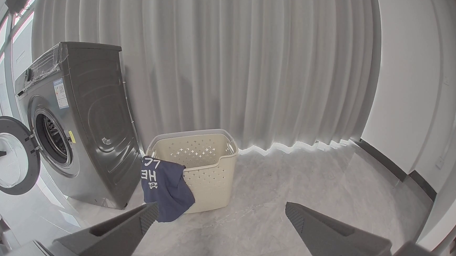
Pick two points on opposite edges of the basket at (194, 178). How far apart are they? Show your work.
Real size: about 41.6 cm
Opposite edges: (189, 131), (198, 212)
Size in the image = sqrt((198 - 189)^2 + (212 - 131)^2) = 81 px
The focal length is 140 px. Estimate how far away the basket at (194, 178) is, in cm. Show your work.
Distance from the camera = focal length * real size / size in the image = 140 * 41.6 / 81 = 71.9 cm
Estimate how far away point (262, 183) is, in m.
0.826
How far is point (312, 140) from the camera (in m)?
1.129
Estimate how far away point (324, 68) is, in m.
0.835
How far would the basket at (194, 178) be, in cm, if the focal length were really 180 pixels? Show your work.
Distance from the camera = focal length * real size / size in the image = 180 * 41.6 / 81 = 92.4 cm
